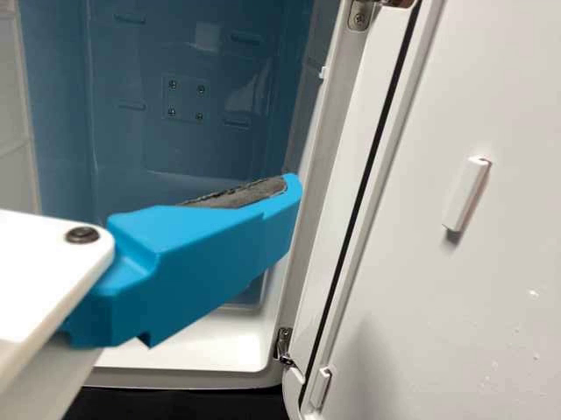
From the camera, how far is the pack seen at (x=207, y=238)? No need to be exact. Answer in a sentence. I can't find the pack in this picture.
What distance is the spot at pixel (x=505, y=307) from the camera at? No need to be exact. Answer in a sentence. The distance between the lens and the spot at pixel (x=505, y=307) is 160 millimetres.
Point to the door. (x=456, y=263)
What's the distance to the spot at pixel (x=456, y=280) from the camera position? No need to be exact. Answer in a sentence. Relative to the camera, the spot at pixel (x=456, y=280) sits at a depth of 179 millimetres.
